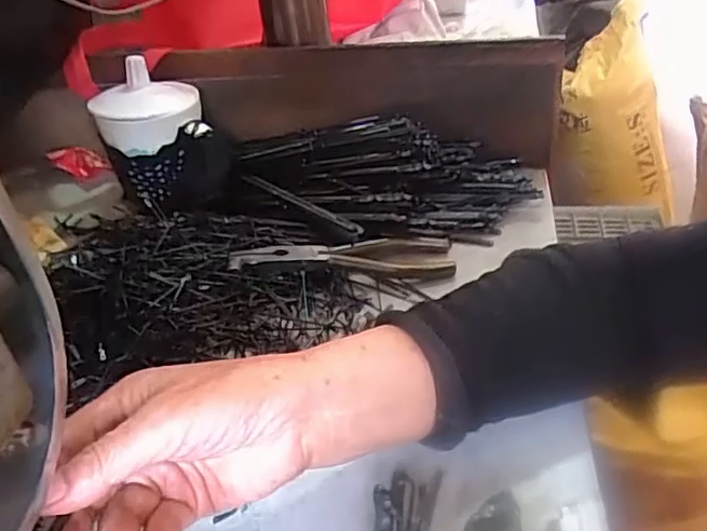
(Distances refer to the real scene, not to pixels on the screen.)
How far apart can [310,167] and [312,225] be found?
0.064 m

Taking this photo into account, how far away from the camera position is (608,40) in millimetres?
1510

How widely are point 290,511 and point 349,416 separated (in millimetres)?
71

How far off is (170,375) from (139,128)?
0.309 metres

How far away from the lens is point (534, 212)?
0.523 meters

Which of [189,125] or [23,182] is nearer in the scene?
[189,125]

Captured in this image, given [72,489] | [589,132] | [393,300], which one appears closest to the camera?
[72,489]

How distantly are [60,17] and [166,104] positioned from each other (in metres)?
0.107

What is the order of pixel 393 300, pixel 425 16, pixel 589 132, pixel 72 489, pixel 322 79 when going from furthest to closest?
pixel 589 132, pixel 425 16, pixel 322 79, pixel 393 300, pixel 72 489

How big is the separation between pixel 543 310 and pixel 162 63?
1.523ft

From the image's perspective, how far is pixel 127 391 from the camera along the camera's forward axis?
27.9 cm

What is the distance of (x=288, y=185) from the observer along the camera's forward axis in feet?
1.793

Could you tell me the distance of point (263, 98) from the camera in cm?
60.8

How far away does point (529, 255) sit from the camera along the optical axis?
35.6 cm

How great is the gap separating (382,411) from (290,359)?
0.050 meters

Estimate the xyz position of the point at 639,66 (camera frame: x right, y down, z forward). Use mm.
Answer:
(668, -466, 1474)

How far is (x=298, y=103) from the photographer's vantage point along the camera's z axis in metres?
0.603

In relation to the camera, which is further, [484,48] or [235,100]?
[235,100]

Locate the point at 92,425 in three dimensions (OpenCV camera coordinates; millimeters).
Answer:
(-112, 69, 276)

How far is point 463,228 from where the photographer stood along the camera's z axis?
506 millimetres

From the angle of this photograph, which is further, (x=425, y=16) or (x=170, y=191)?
(x=425, y=16)

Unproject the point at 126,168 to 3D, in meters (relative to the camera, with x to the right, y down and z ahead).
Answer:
(-0.195, -0.083, 0.548)

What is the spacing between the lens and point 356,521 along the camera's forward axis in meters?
0.311
